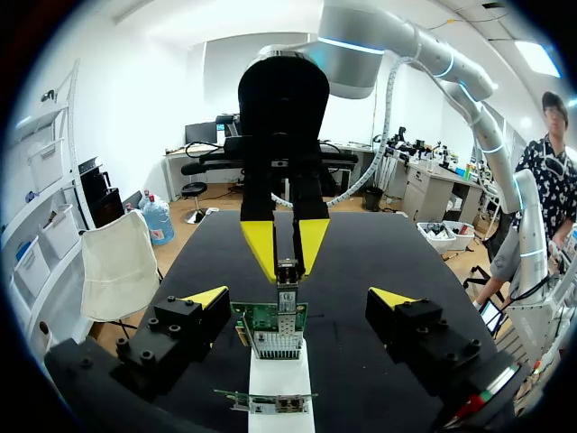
Depth to the point at (394,172), please. Answer in feet. Format: JSON
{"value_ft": 7.2}

What distance is the module at pixel (287,270) from the camera at? Answer in feet. Format: JSON
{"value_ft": 0.4}

I'd like to know which is nearer the camera: the point at (342,59) or the port at pixel (287,312). Format: JSON
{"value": "port at pixel (287,312)"}

What's the z-distance of the point at (356,312) from the camera? Answer in feet. Format: JSON
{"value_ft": 1.0}

How long would a straight line from the point at (151,124) to the module at pixel (287,270) be? Answer in feet. Format: JSON
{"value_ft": 9.0}

